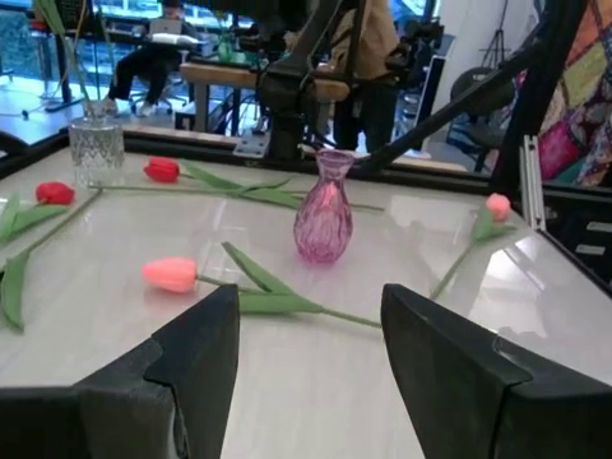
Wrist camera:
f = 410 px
the point at 4,376 camera range: 9.6 inches
the point at 455,416 depth estimate: 2.9 inches
depth at the point at 381,440: 9.9 inches
spatial distance the point at 455,416 to the point at 559,65: 26.8 inches
